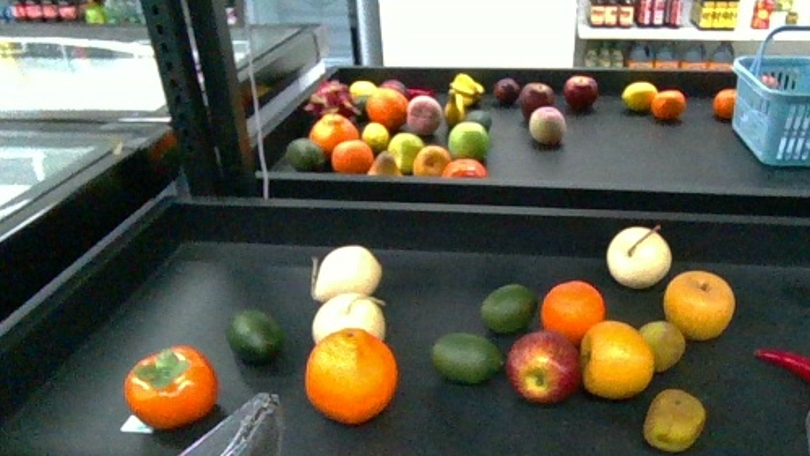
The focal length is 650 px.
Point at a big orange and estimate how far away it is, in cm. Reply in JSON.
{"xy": [333, 129], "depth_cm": 130.4}
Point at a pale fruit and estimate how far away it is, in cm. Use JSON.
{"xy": [640, 252], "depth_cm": 88.8}
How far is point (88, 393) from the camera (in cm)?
73.0
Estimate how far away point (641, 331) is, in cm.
76.6
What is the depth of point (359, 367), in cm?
65.6
